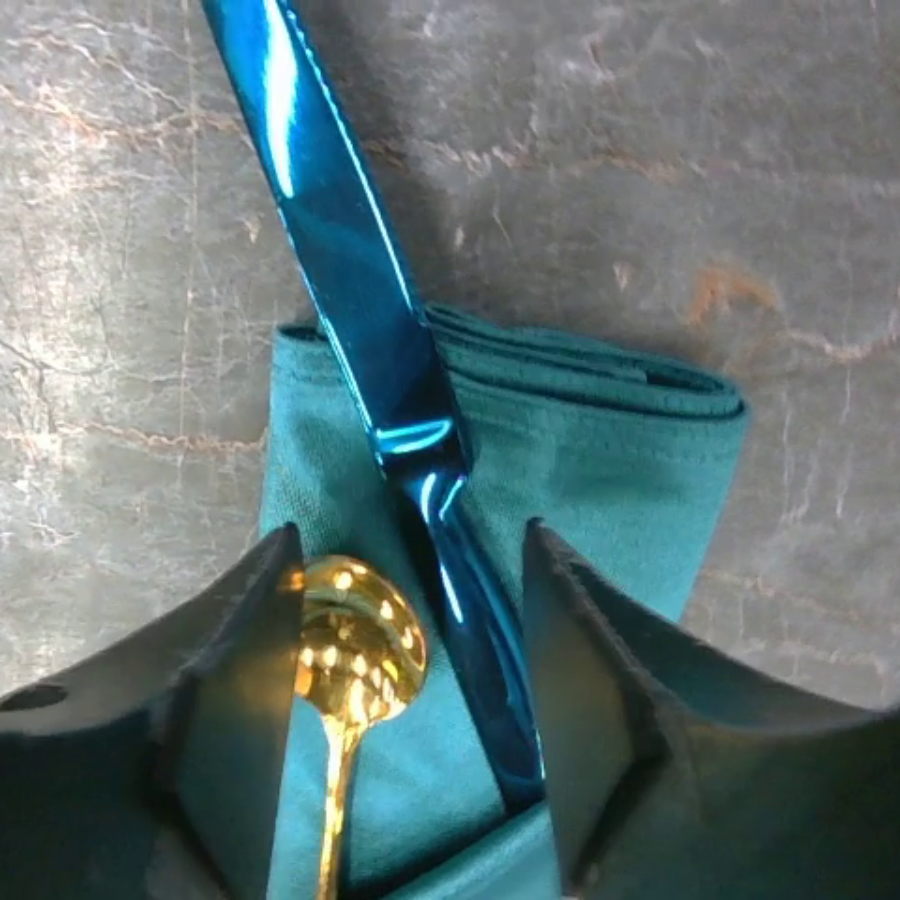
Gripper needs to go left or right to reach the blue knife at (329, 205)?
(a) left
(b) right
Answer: (a)
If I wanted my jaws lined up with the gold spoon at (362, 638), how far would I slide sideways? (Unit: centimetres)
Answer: left by 1.1 centimetres
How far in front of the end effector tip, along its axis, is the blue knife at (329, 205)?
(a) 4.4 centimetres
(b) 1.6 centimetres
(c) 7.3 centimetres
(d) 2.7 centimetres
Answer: (a)
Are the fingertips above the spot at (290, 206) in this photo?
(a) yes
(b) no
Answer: (b)
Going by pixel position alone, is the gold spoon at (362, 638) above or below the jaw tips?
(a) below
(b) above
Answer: (a)
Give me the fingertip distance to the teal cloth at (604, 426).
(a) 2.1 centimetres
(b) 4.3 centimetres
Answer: (b)
